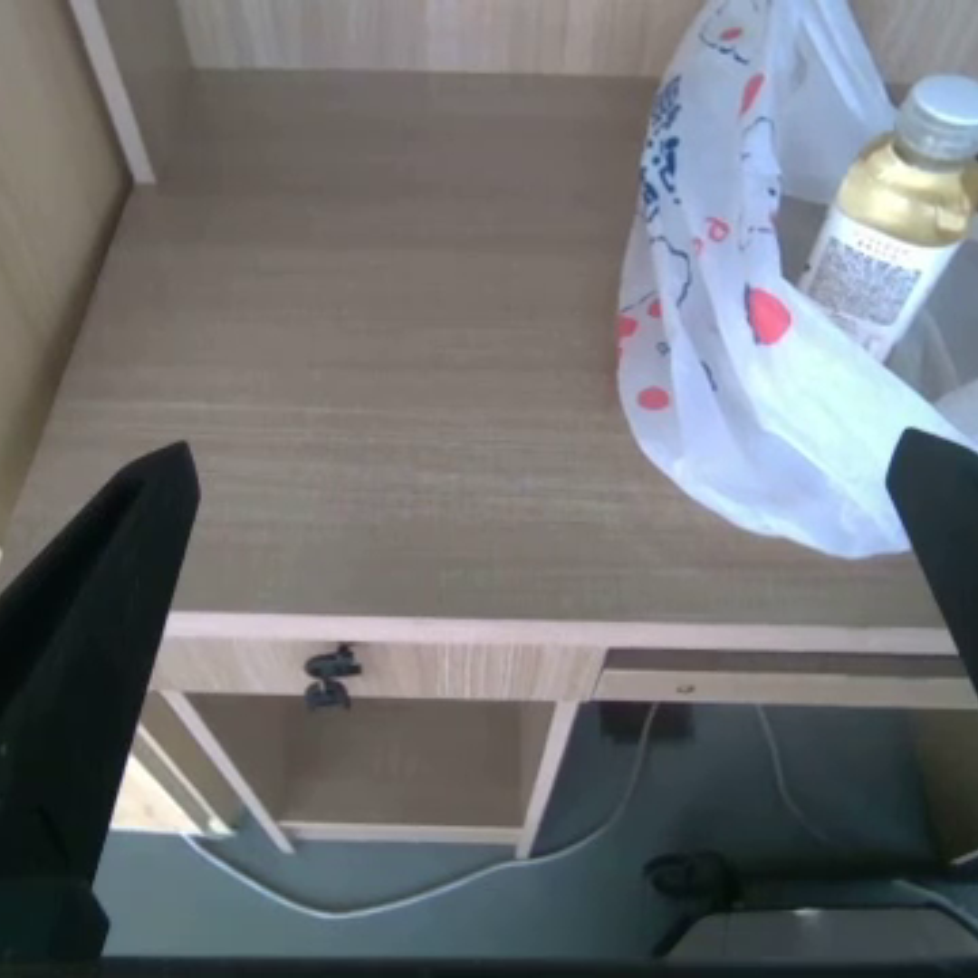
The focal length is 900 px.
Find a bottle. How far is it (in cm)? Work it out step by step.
Location: (895, 232)
Edges: (851, 171), (960, 239)
Size in the image = √((960 − 851)² + (239 − 171)²) = 128 px
Real size ≈ 5.8 cm
Distance = focal length × real size / size in the image = 900 × 5.8 / 128 = 40.8 cm
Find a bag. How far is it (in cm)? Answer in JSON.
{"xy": [767, 408], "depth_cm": 43.6}
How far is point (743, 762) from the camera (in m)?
1.12
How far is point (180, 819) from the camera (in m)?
0.95
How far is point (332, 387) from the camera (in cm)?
52.3
